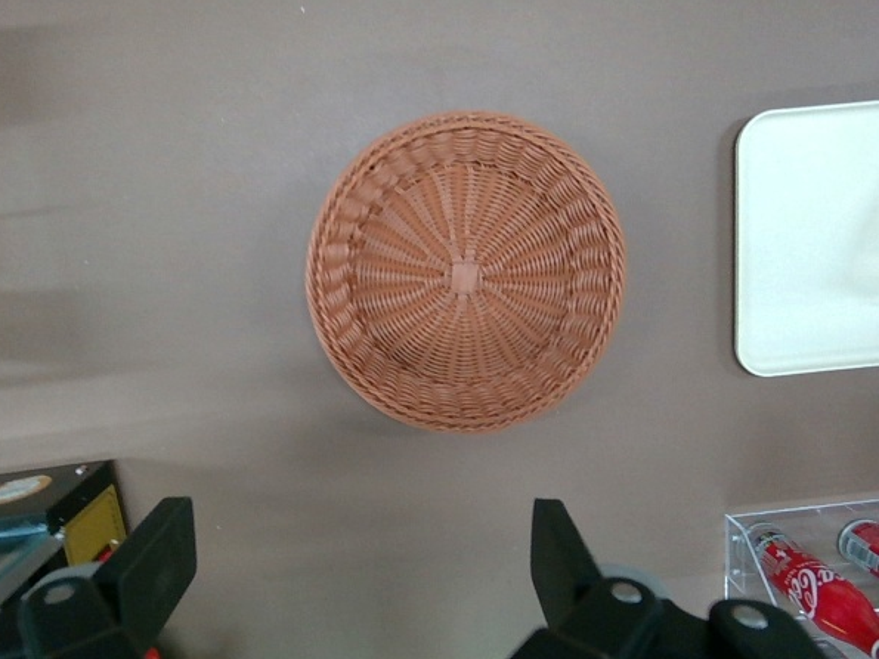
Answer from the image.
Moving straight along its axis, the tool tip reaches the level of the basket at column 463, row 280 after 41.2 centimeters.
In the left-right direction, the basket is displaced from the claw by 6.7 centimeters right.
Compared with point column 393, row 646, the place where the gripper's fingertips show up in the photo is higher.
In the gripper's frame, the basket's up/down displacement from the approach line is 2.8 centimeters up.
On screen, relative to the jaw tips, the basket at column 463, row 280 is higher.
